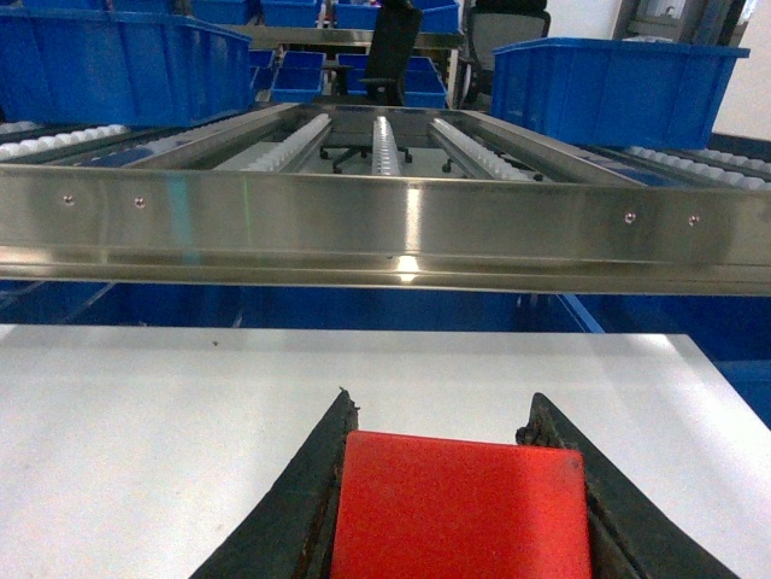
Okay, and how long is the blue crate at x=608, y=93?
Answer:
about 481 millimeters
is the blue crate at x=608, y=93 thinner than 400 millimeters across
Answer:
yes
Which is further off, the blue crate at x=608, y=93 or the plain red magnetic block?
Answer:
the blue crate
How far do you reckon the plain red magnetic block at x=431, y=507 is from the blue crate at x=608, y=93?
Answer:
about 949 millimeters
